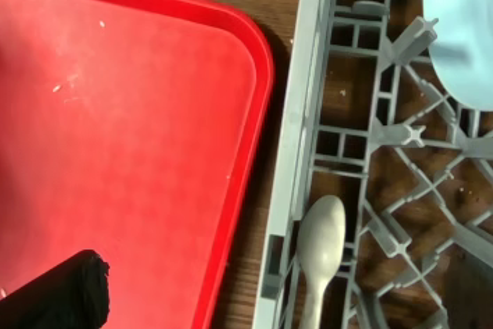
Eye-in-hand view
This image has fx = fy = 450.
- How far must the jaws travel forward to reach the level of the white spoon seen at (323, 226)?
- 14.5 centimeters
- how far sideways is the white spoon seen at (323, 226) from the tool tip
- right by 2.9 centimeters
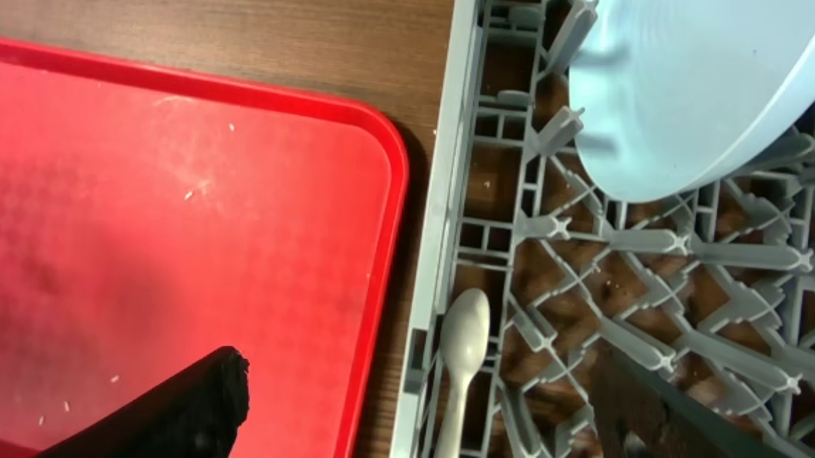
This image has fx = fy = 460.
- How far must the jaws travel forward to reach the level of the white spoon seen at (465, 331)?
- 14.2 centimeters
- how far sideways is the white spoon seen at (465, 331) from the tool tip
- right by 2.7 centimeters
